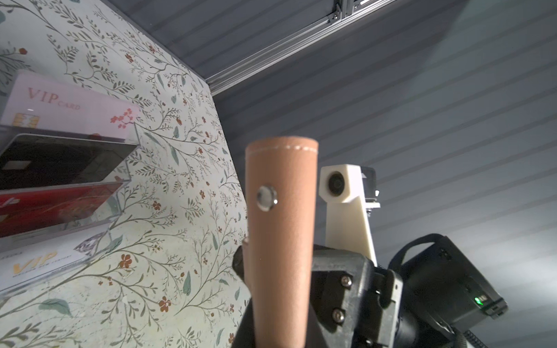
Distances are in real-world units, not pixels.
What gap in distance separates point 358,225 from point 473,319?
4.89 inches

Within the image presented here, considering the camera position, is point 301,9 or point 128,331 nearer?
point 128,331

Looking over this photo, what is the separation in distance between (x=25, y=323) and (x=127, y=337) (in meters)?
0.091

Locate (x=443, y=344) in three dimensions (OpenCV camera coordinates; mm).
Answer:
(153, 148, 214)

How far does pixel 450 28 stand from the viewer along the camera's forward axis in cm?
62.1

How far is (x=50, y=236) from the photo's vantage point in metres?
0.165

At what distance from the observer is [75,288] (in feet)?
0.696

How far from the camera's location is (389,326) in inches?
6.16

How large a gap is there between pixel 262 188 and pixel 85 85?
0.362 metres

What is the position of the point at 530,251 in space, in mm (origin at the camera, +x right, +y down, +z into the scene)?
(605, 174, 557)

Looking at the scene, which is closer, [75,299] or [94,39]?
[75,299]

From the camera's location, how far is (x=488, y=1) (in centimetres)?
60.4

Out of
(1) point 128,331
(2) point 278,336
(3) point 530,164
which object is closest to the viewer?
(2) point 278,336

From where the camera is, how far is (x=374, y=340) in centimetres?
15.4

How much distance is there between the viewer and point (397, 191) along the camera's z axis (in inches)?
24.94

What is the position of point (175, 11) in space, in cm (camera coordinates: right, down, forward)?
(-21.9, -32.3, 49.5)

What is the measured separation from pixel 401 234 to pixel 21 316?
69.8 centimetres

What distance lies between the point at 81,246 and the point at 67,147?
9.0 cm

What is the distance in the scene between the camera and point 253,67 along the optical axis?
2.399 ft

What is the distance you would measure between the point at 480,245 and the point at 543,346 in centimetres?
24.7

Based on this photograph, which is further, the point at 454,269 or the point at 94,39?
the point at 94,39

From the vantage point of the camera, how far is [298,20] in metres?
0.645

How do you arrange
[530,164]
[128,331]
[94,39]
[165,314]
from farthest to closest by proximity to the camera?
1. [530,164]
2. [94,39]
3. [165,314]
4. [128,331]
